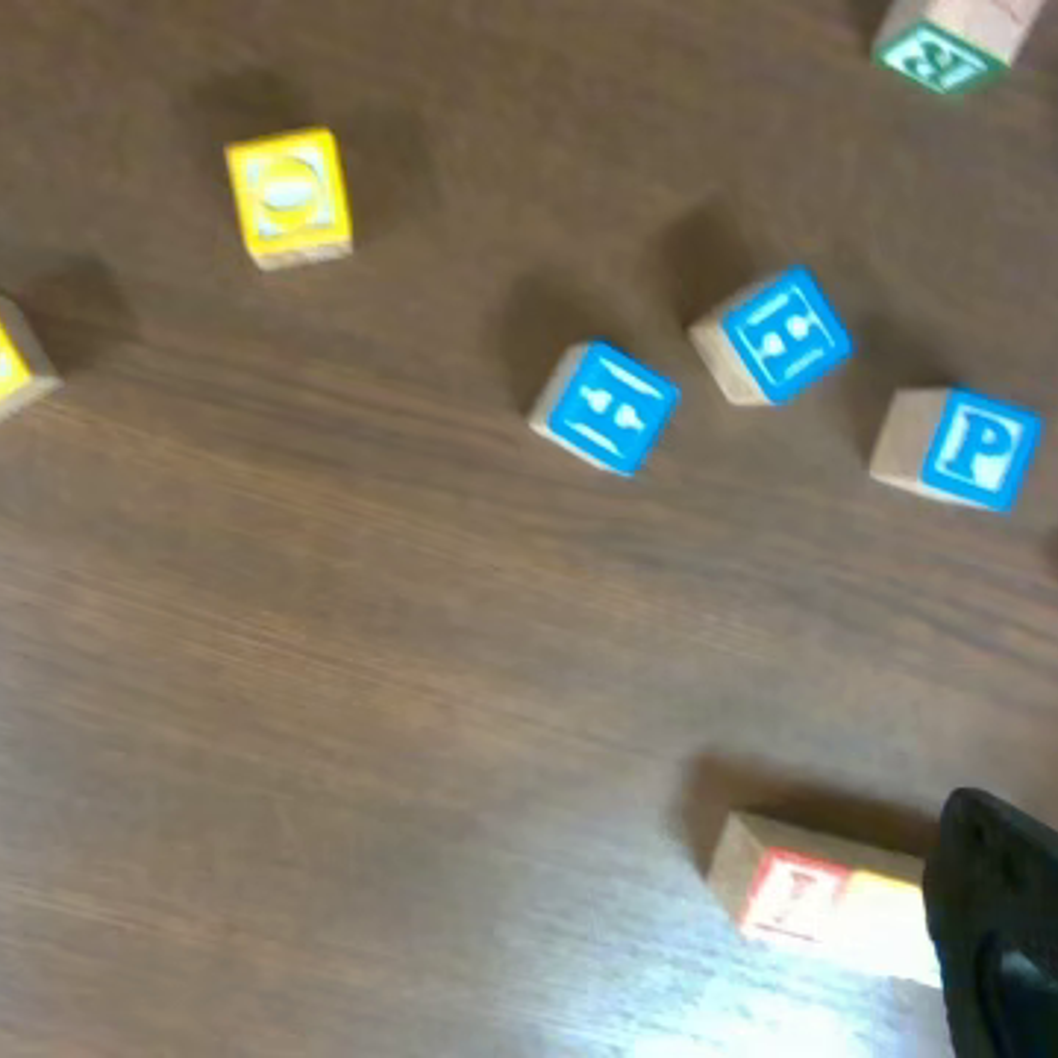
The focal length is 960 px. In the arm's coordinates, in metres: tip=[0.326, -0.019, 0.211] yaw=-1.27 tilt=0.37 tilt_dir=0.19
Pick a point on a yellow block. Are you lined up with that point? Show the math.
Yellow block: at (286, 166)
Spot straight below the gripper: (368, 572)
Gap right in the picture: about -0.024 m
Gap up in the picture: about 0.121 m
Picture right, in the arm's axes = (cos(yaw), sin(yaw)) = (cos(-1.27), sin(-1.27)) = (0.296, -0.955)
Picture up, in the arm's axes = (-sin(yaw), cos(yaw)) = (0.955, 0.296)
Move = gap right * picture right + gap up * picture up = -0.024 * (0.296, -0.955) + 0.121 * (0.955, 0.296) = (0.108, 0.059) m
Target = tip + move = (0.326, -0.019) + (0.108, 0.059) = (0.434, 0.040) m
Length of the move = sqrt(0.108^2 + 0.059^2) = 0.123 m
Lined up (within 0.02 m)? 0.123 >= 0.02, so no
